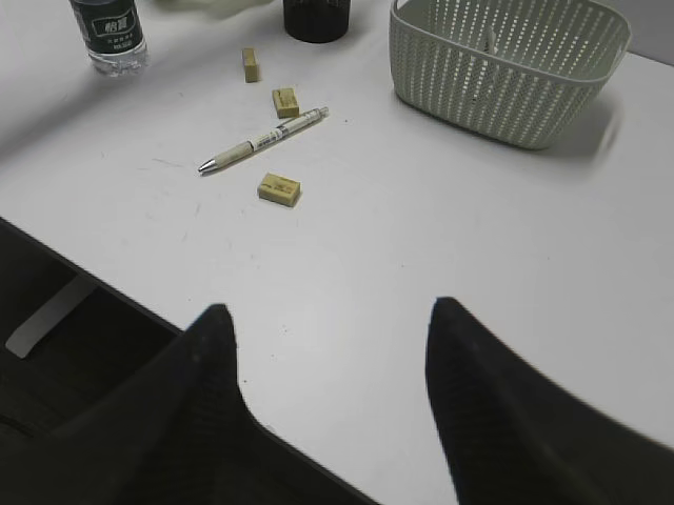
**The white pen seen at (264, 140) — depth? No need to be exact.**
Its depth is about 48 cm.

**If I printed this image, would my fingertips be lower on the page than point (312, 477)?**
No.

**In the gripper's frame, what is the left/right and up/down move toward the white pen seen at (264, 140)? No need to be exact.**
It's 6 cm to the left and 5 cm down.

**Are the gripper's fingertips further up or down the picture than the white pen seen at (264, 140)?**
In the picture, the gripper's fingertips appear further down.

